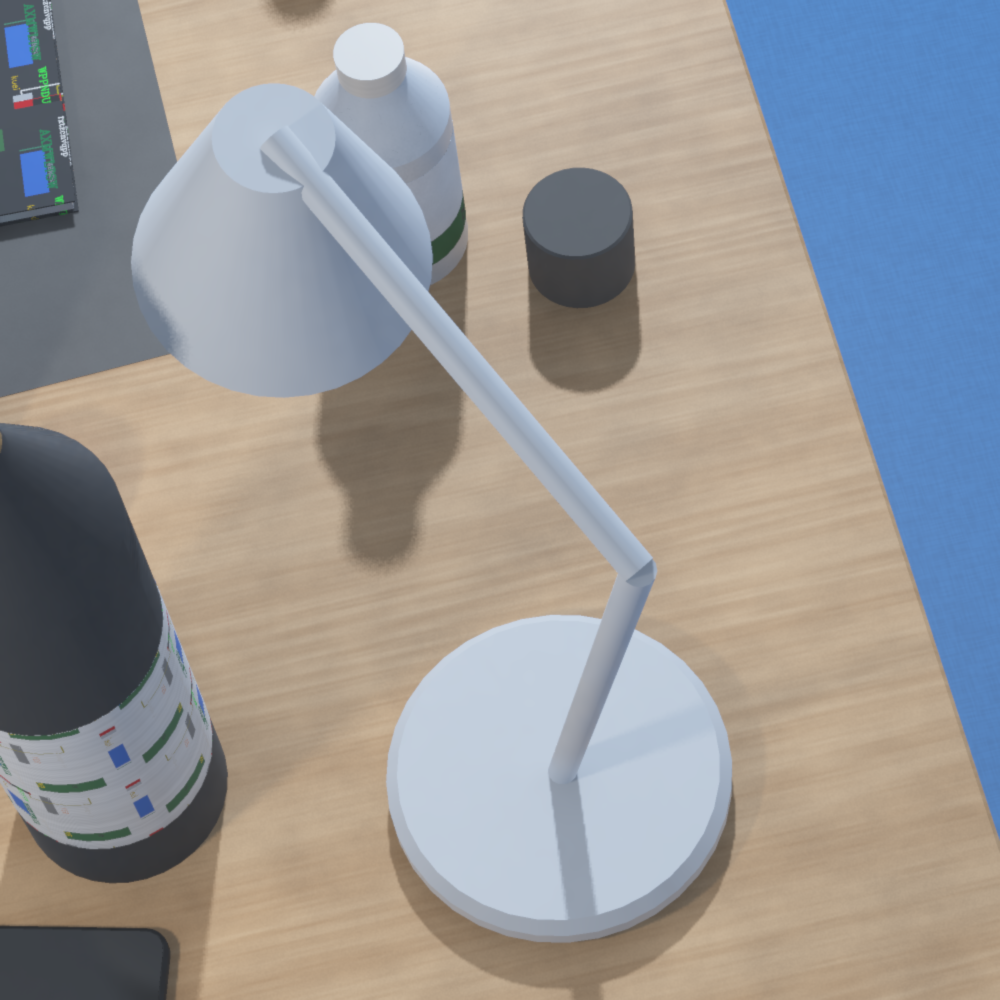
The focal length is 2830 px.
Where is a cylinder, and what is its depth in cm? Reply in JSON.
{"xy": [579, 237], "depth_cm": 126.4}
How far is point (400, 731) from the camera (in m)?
1.19
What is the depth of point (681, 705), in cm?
118.1
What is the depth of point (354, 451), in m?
1.27
